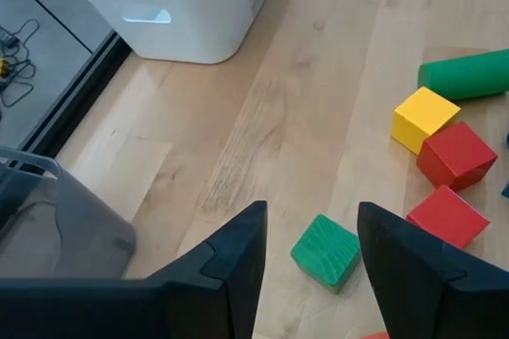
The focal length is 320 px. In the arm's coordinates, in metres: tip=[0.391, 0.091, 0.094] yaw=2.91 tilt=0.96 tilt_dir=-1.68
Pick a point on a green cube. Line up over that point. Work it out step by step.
Green cube: pixel (325, 251)
Where the gripper would land: (326, 275)
Gap right in the image: about 0.000 m
Gap up in the image: about 0.012 m
Image right, in the arm's axes = (cos(yaw), sin(yaw)) = (cos(2.91), sin(2.91)) = (-0.973, 0.230)
Image up, in the arm's axes = (-sin(yaw), cos(yaw)) = (-0.230, -0.973)
Move = gap right * image right + gap up * image up = 0.000 * (-0.973, 0.230) + 0.012 * (-0.230, -0.973) = (-0.003, -0.012) m
Goal = tip + move = (0.391, 0.091) + (-0.003, -0.012) = (0.388, 0.079) m
Length of the move = sqrt((-0.003)^2 + (-0.012)^2) = 0.012 m
Lined up before moving (within 0.02 m)? 0.012 < 0.02, so yes
